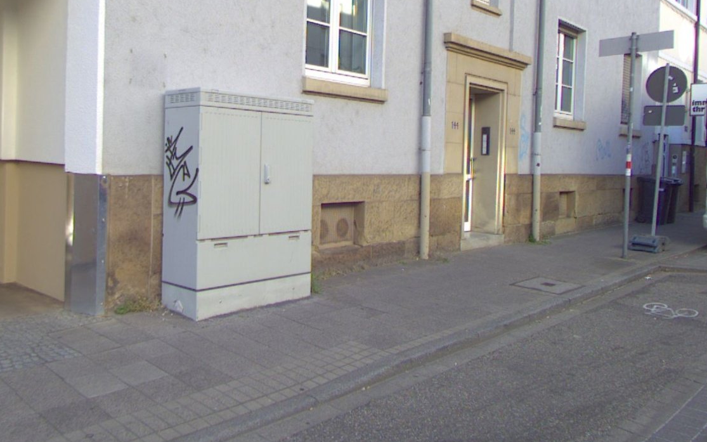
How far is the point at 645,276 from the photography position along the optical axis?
879 cm

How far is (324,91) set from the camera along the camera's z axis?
691cm

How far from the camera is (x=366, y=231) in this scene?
25.4 ft

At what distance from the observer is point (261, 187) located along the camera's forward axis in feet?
18.1

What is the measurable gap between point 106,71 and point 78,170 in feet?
2.70

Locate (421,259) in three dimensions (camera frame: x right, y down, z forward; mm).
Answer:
(851, 459, 8391)

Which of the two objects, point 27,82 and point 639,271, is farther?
point 639,271

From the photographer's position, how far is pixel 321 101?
6899 millimetres

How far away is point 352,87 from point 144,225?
307cm

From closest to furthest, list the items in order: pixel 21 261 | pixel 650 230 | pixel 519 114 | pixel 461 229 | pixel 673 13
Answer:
pixel 21 261 → pixel 461 229 → pixel 519 114 → pixel 650 230 → pixel 673 13

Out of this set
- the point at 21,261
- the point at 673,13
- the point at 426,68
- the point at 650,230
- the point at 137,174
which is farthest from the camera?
the point at 673,13

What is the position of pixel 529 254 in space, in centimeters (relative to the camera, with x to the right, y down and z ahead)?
(242, 43, 943)

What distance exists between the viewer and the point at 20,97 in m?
5.66

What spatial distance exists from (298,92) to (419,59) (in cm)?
237

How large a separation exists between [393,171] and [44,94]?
4.31 meters

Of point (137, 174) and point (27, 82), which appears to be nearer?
point (137, 174)

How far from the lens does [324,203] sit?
7.32m

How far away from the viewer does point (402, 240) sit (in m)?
8.35

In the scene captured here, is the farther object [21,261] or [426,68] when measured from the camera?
[426,68]

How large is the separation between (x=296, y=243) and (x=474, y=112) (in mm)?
5644

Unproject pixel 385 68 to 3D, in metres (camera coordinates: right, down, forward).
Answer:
(0.39, -1.81, 7.76)

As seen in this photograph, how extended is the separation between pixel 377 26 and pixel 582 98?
681 centimetres

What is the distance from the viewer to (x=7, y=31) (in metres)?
5.59
